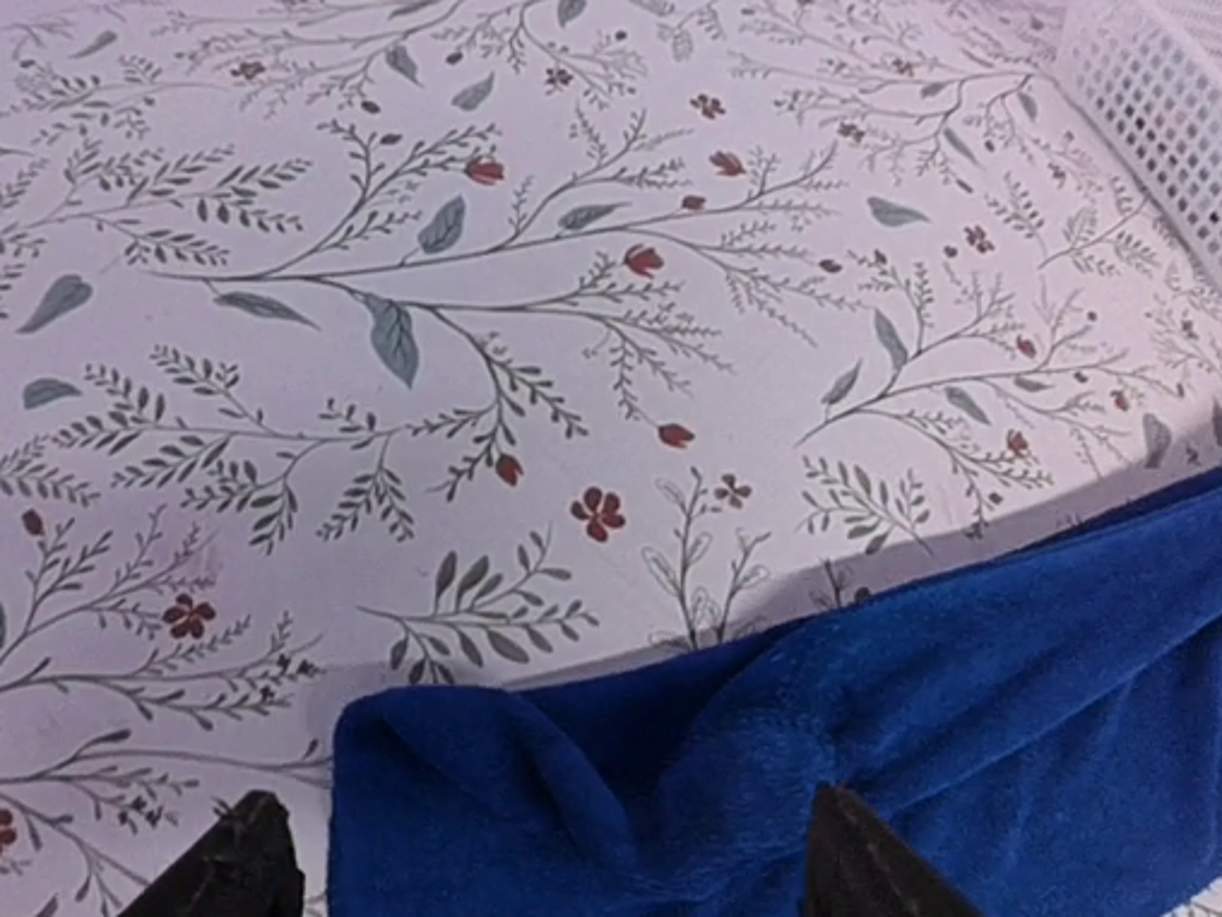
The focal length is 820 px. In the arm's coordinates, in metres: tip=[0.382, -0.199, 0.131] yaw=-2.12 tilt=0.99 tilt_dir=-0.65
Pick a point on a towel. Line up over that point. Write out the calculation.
Towel: at (1076, 720)
Going straight down, the gripper lands at: (485, 850)
Error right in the picture ~ 0.197 m
Error up in the picture ~ 0.025 m
Picture right, in the arm's axes = (cos(yaw), sin(yaw)) = (cos(-2.12), sin(-2.12)) = (-0.522, -0.853)
Picture up, in the arm's axes = (-sin(yaw), cos(yaw)) = (0.853, -0.522)
Move = error right * picture right + error up * picture up = 0.197 * (-0.522, -0.853) + 0.025 * (0.853, -0.522) = (-0.082, -0.181) m
Goal = tip + move = (0.382, -0.199) + (-0.082, -0.181) = (0.300, -0.380) m
Length of the move = sqrt((-0.082)**2 + (-0.181)**2) = 0.199 m
Lined up before the move (within 0.02 m)? 0.199 >= 0.02, so no
